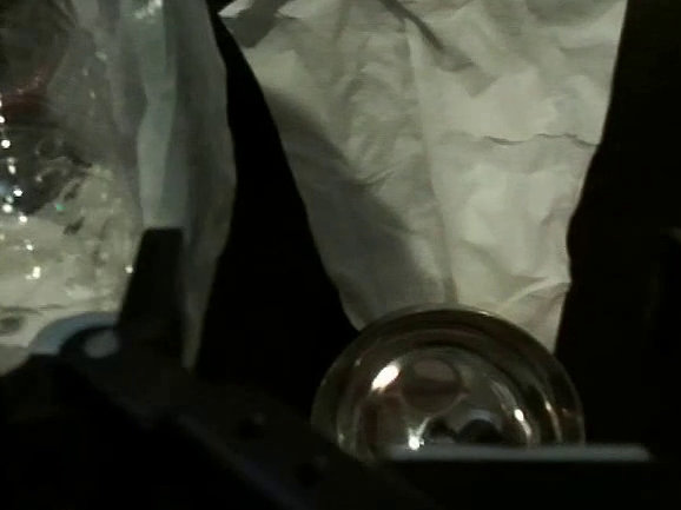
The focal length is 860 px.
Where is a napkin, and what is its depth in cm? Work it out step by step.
Pixel: (430, 59)
Edge pixels: (273, 116), (593, 150)
Span in the image = sqrt((593 - 273)**2 + (150 - 116)**2) = 322 px
Physical span ~ 15.8 cm
Distance from the camera = focal length * physical span / span in the image = 860 * 15.8 / 322 = 42.2 cm
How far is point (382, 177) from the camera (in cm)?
43.8
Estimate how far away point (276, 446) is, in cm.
8.8
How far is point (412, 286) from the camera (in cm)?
44.5
